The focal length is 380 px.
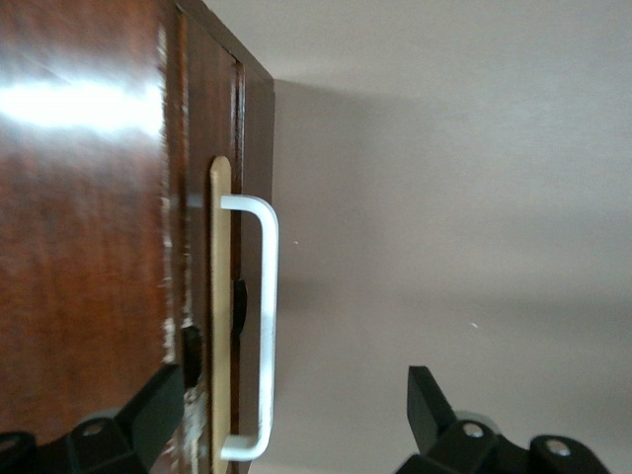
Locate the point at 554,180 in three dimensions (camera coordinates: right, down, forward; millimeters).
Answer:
(212, -55, 342)

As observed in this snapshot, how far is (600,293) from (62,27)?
442mm

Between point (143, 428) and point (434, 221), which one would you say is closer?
point (143, 428)

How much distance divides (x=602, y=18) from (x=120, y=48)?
0.37m

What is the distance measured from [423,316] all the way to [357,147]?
17.6 cm

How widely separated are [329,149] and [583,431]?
38.1cm

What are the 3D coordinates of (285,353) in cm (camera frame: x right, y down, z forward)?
(-3.5, 11.6, 39.9)

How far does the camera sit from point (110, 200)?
0.514 feet

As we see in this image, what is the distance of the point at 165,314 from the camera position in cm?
16.6

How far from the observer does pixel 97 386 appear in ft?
0.58

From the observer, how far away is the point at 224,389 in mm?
236

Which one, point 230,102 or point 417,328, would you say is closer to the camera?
point 230,102

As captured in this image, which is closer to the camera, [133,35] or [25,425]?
[133,35]

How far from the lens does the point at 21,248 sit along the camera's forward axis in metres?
0.17

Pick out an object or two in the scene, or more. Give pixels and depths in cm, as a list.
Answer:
- handle (265, 326): 22.2 cm

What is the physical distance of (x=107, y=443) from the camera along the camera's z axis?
0.10 meters

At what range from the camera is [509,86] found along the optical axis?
33.0cm

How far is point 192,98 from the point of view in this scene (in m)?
0.17
